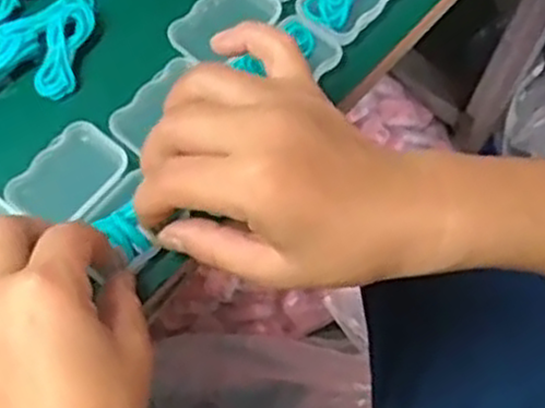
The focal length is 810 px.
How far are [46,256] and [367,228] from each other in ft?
0.406

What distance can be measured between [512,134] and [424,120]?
122 millimetres

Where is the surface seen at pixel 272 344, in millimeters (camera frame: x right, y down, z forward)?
(0, 151, 858)

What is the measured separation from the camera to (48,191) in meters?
0.398

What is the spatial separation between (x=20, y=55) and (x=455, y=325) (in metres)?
0.310

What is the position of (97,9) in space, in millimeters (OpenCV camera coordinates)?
(-92, -102, 431)

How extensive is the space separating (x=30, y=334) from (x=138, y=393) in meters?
0.045

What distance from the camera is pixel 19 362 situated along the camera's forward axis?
0.888ft

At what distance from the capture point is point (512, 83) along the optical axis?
1048 millimetres

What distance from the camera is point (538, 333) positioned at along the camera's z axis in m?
0.509

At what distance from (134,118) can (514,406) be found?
0.975ft

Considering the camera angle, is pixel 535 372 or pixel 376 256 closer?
pixel 376 256

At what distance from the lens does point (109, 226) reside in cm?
36.2

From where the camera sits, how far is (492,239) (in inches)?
12.96

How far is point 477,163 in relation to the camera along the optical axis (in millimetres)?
350

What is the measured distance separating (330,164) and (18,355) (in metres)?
0.138

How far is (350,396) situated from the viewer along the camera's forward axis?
663 millimetres

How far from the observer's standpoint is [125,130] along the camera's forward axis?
1.292 ft

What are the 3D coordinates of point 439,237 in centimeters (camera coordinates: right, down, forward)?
(6.6, 1.4, 32.3)
